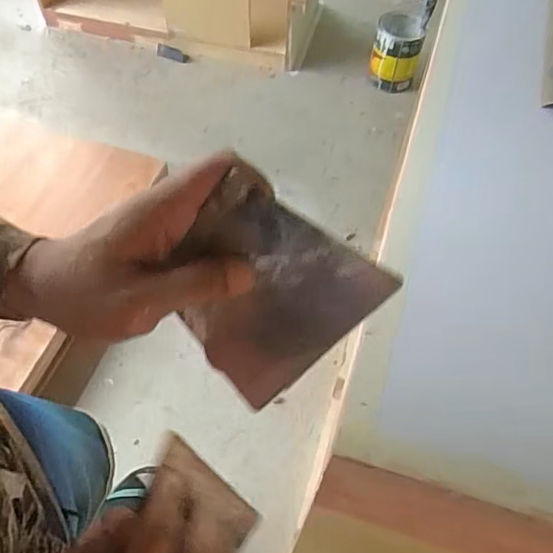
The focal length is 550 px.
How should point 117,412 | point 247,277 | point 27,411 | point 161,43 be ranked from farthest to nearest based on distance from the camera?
point 161,43, point 117,412, point 27,411, point 247,277

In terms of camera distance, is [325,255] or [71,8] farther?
[71,8]

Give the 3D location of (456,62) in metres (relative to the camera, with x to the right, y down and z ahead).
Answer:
(0.224, -0.266, 0.697)

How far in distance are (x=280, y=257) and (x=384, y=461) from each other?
0.626 ft

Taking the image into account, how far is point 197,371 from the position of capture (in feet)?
4.526

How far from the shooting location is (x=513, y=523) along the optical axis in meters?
0.387

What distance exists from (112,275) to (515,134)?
50.5cm

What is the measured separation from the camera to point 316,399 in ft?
4.250

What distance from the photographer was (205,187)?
275 millimetres

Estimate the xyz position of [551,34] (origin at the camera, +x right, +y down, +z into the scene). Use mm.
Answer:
(307, -270, 628)

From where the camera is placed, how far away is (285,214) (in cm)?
27.7

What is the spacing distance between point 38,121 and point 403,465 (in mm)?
1751

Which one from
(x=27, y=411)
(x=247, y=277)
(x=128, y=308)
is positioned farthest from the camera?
(x=27, y=411)

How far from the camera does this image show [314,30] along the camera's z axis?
204.7 centimetres

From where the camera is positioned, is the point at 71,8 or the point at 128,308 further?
the point at 71,8

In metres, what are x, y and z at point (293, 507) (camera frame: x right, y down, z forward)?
(0.037, 0.512, 1.223)

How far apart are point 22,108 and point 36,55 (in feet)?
0.850

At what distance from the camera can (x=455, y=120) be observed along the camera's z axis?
0.643 meters

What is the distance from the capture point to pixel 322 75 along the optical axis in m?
1.900

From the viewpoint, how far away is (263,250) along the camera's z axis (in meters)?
0.286

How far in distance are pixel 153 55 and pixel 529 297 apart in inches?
65.25

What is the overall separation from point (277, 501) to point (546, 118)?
0.971m
